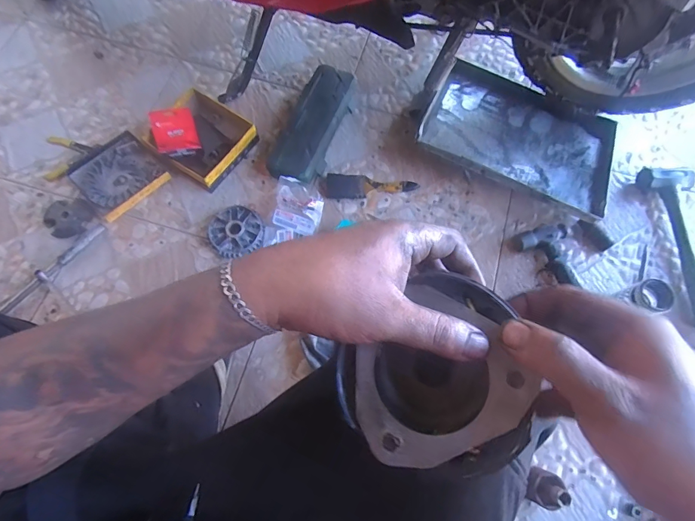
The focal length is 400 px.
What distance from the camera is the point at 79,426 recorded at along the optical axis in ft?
0.746

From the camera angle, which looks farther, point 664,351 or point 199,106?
point 199,106

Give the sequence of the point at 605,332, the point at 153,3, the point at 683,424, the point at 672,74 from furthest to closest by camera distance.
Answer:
the point at 153,3 → the point at 672,74 → the point at 605,332 → the point at 683,424

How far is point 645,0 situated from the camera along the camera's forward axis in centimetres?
59.9

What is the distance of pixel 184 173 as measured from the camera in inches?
31.61

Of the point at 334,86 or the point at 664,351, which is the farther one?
the point at 334,86

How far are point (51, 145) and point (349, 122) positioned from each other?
632 millimetres

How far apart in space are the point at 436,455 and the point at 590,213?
732mm

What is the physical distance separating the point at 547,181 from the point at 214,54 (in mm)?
787

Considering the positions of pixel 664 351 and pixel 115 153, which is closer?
pixel 664 351

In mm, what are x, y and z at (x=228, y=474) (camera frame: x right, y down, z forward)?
(-92, 167, 313)

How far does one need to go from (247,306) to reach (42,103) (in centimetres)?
95.7

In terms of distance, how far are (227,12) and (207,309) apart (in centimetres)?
100.1

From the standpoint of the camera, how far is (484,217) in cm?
82.7

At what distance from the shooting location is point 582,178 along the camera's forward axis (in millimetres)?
834

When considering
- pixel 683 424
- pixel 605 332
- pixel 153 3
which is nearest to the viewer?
pixel 683 424

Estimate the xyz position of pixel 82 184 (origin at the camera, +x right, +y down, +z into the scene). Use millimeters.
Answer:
(-523, -150, 793)

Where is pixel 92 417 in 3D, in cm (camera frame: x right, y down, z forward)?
(-14.4, 8.9, 22.7)

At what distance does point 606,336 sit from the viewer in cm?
20.9

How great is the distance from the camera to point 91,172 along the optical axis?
80.1 cm

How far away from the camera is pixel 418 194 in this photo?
0.838 metres

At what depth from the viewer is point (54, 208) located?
2.558 ft

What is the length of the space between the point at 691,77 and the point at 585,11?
0.261 metres
